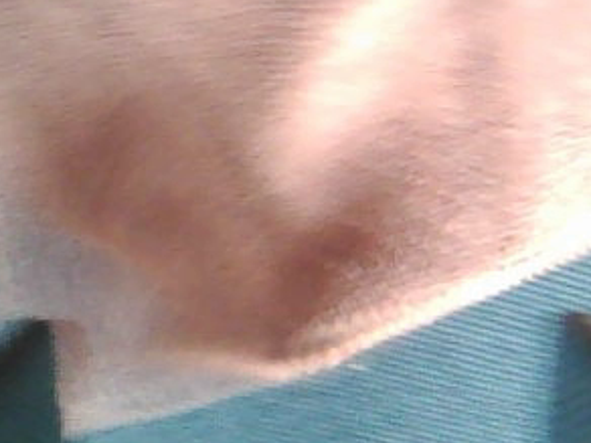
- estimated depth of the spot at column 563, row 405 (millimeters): 118
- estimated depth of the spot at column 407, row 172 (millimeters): 171
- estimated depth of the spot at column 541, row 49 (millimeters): 160
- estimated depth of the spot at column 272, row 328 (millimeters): 188
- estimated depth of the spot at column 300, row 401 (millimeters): 206
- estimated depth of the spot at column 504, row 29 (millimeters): 157
